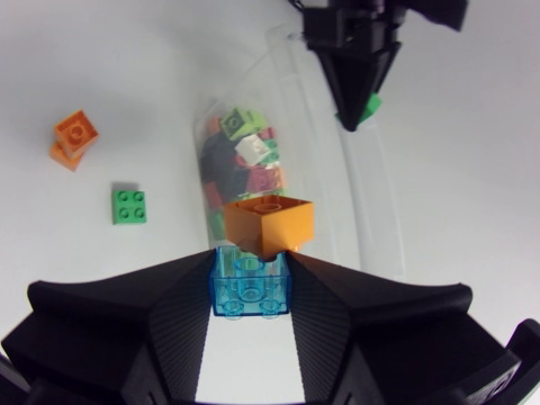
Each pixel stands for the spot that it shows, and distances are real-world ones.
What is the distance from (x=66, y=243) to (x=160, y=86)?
22.2 centimetres

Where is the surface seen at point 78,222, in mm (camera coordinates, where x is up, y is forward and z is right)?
(-21, 190, -178)

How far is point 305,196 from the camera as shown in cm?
17.5

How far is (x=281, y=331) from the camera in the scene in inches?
14.09

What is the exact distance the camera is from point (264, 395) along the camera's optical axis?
0.30 metres

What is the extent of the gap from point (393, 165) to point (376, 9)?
50.6 centimetres

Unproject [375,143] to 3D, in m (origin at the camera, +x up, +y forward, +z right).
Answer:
(0.076, 0.310, 0.139)

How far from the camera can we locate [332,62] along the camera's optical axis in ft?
0.49

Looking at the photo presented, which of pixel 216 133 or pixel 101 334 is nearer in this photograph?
pixel 101 334

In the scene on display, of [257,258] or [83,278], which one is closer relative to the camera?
[257,258]

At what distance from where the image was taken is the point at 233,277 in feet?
0.32

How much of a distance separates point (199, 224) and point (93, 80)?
0.21 metres

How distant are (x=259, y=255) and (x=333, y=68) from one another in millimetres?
131

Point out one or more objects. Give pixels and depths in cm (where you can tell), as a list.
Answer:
- see-through blue brick (250, 295)
- orange brick (267, 223): 10.0 cm

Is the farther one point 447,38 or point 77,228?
point 447,38

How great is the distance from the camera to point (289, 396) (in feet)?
1.12

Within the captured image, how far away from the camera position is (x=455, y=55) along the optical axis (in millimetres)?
428

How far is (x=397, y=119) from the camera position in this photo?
55.5cm
